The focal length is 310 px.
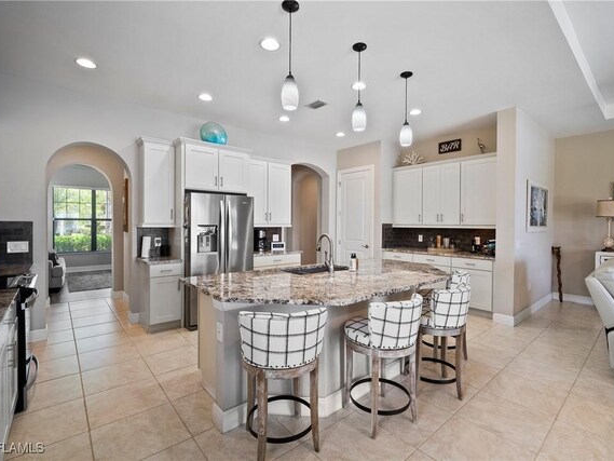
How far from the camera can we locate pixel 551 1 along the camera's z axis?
2.16 meters

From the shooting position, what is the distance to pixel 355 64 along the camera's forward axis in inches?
117

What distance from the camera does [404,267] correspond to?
3.21 metres

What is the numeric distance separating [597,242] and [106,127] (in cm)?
729

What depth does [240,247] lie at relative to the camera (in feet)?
14.2

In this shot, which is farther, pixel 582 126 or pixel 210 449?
pixel 582 126

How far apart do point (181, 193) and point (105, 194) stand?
21.7ft

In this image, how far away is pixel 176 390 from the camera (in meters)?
2.55

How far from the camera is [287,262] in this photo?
508 cm

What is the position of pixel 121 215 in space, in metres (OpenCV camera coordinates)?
(-3.22, -0.26, 5.52)

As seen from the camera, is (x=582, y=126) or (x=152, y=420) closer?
(x=152, y=420)

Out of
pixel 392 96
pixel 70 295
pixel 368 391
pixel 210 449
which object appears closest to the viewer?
pixel 210 449

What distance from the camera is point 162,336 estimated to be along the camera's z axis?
3.77 metres

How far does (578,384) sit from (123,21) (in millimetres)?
4710

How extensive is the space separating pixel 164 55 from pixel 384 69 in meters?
2.09

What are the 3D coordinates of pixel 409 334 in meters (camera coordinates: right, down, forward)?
(0.65, 0.66, 1.97)

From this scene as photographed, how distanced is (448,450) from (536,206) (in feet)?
13.2

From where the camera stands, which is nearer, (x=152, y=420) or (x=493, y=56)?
(x=152, y=420)

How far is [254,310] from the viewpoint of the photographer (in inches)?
83.0

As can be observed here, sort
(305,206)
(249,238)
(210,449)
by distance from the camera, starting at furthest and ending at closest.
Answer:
1. (305,206)
2. (249,238)
3. (210,449)

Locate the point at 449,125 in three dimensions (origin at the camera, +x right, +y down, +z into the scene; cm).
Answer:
(220, -161, 475)

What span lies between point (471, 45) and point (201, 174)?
131 inches

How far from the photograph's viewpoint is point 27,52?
2915 millimetres
